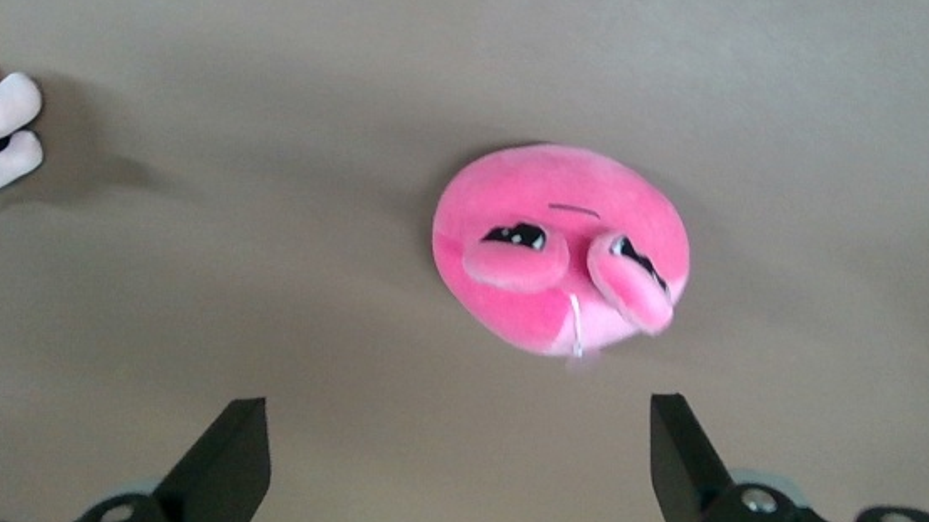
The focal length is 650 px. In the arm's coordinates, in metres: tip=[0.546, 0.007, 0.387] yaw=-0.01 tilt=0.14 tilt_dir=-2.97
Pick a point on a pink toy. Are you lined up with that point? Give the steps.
Pink toy: pixel (560, 249)
Where the gripper would land: (537, 205)
Offset right in the picture ≈ 0.017 m
Offset up in the picture ≈ -0.017 m
Picture right, in the arm's axes = (cos(yaw), sin(yaw)) = (cos(-0.01), sin(-0.01)) = (1.000, -0.010)
Picture up, in the arm's axes = (-sin(yaw), cos(yaw)) = (0.010, 1.000)
Move = offset right · picture right + offset up · picture up = 0.017 · (1.000, -0.010) + (-0.017) · (0.010, 1.000) = (0.017, -0.017) m
Target = tip + move = (0.546, 0.007) + (0.017, -0.017) = (0.563, -0.010) m
Length of the move = √(0.017² + (-0.017)²) = 0.024 m
Lined up (within 0.02 m)? 0.024 ≥ 0.02, so no
